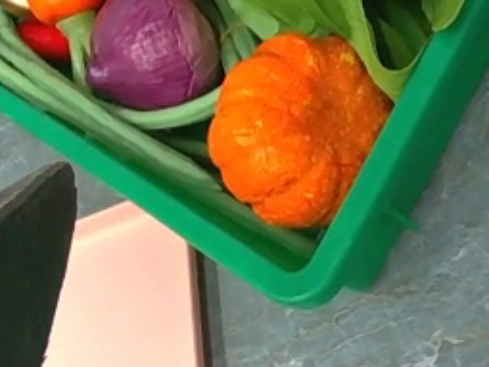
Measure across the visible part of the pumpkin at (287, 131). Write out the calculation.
Actual size ~ 7.5 cm
Opposite edges: (250, 204), (337, 37)
Size in pixels = sqrt((337 - 250)**2 + (204 - 37)**2) = 188 px
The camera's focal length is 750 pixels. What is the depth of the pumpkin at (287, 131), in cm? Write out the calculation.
Depth = focal length * actual size / size in pixels = 750 * 7.5 / 188 = 29.9 cm
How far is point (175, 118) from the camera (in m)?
0.355
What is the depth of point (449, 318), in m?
0.299
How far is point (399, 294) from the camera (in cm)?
31.4
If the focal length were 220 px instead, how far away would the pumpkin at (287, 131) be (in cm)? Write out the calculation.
Depth = focal length * actual size / size in pixels = 220 * 7.5 / 188 = 8.8 cm
